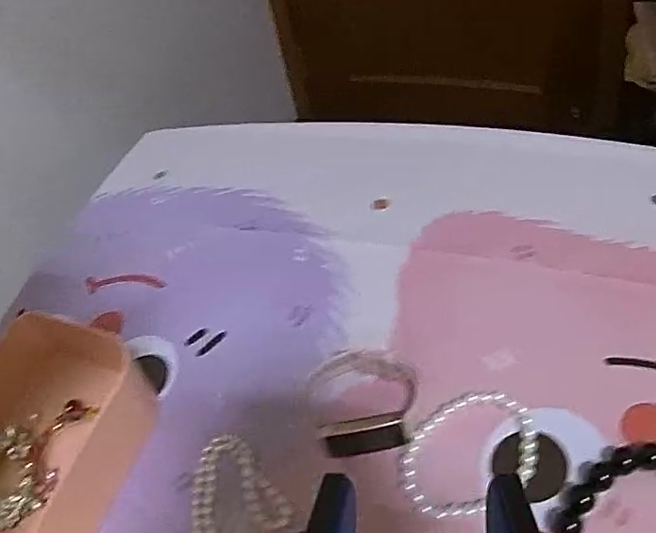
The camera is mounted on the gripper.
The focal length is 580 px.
1. From this vantage point, how far off is the surface at x=207, y=468?
Close to 30.7 centimeters.
2. Give the 3D distance separating the surface at x=481, y=448 and the surface at x=107, y=21.
Best guess: 106.1 centimeters.
3. How far is the surface at x=481, y=448 from me, looking through this camera?
Roughly 28.1 centimeters.
4. Please estimate how far the surface at x=270, y=253 lies from the surface at x=338, y=49.
roughly 128.5 centimeters
